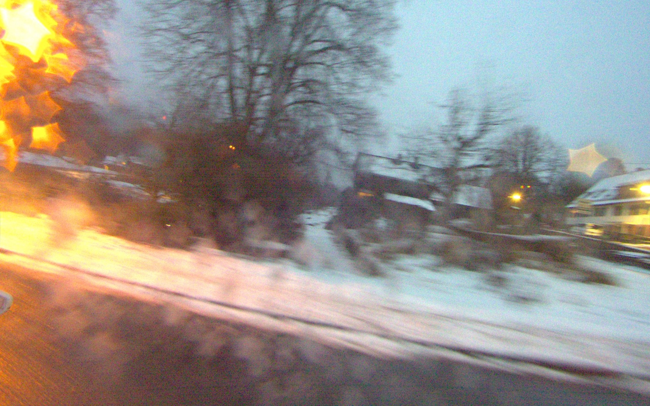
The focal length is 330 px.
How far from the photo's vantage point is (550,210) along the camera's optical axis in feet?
209

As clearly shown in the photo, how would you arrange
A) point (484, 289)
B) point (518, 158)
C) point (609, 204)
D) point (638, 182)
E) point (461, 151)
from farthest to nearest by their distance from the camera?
point (609, 204)
point (638, 182)
point (461, 151)
point (518, 158)
point (484, 289)

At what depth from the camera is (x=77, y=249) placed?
6671 mm

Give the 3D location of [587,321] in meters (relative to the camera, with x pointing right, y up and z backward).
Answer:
(4.20, -1.69, -5.39)

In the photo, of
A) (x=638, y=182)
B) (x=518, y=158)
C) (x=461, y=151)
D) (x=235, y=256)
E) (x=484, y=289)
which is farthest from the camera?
(x=638, y=182)

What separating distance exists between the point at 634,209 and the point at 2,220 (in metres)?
58.1

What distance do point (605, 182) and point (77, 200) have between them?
69.8 m

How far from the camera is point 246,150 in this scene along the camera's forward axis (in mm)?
8195

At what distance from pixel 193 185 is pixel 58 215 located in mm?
5199

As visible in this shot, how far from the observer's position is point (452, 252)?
7.89m

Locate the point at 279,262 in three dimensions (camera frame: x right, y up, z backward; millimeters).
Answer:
(-991, -1012, -7019)

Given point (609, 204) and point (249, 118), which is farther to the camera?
point (609, 204)

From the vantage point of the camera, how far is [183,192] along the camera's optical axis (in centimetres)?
774

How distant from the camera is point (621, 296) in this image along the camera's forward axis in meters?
6.88

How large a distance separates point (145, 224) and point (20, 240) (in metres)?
2.34

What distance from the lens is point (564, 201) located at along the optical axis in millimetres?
61708

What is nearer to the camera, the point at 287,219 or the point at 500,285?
the point at 500,285

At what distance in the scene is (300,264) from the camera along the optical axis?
7.44 metres

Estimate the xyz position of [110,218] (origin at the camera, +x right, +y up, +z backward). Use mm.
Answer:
(-5777, -163, -8931)

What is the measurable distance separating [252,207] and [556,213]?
68568 mm

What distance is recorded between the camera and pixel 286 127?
8.46 m

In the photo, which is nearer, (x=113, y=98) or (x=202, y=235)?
(x=202, y=235)

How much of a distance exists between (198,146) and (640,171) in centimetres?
6374
